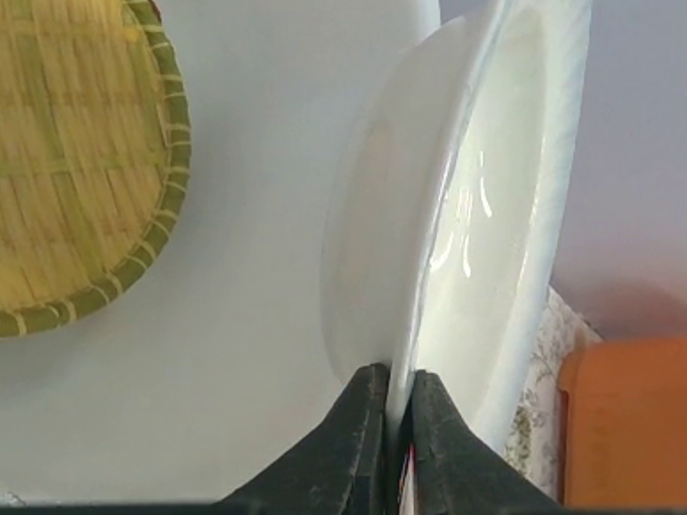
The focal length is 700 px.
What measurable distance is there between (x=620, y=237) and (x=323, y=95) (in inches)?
16.42

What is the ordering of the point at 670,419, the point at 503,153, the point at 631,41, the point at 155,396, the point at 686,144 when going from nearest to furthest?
1. the point at 503,153
2. the point at 155,396
3. the point at 631,41
4. the point at 686,144
5. the point at 670,419

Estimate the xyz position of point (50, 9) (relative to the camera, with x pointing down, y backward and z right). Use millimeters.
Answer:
(-99, -295, -117)

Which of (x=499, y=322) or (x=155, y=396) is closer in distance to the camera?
(x=499, y=322)

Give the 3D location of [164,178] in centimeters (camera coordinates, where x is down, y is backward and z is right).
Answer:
(-3.5, -31.9, -7.9)

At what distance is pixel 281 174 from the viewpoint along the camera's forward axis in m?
0.321

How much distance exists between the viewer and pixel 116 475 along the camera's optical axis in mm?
337

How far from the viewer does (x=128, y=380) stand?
34.8cm

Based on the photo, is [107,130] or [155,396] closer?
[107,130]

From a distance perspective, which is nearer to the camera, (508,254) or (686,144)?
(508,254)

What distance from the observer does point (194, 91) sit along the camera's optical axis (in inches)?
13.79

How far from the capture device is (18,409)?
0.308 meters

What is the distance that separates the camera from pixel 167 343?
36.6 centimetres

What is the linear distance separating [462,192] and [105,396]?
20.8 centimetres

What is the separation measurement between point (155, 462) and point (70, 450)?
4.6 centimetres

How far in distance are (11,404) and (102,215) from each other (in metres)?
0.090

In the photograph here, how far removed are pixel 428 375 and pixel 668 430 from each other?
58.7 cm

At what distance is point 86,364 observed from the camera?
0.332 m

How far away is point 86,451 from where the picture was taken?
0.328 meters

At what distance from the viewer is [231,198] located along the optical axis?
336 mm

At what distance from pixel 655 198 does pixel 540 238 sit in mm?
378

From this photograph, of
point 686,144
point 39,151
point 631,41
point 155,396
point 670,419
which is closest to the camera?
point 39,151

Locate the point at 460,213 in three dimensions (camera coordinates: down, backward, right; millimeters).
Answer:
(-14, -228, 39)
